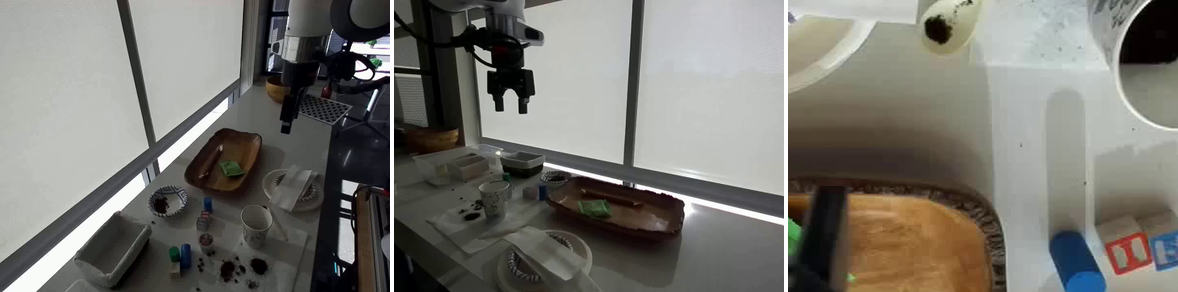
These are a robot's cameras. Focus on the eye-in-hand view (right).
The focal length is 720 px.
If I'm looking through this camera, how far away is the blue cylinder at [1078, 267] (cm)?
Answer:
52.4cm
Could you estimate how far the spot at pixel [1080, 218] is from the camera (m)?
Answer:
0.569m
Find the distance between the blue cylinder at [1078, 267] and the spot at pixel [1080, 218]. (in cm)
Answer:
5.5cm
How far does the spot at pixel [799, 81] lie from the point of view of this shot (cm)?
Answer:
48.7cm
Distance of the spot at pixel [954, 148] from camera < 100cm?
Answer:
Yes
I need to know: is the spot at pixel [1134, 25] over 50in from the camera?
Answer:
No
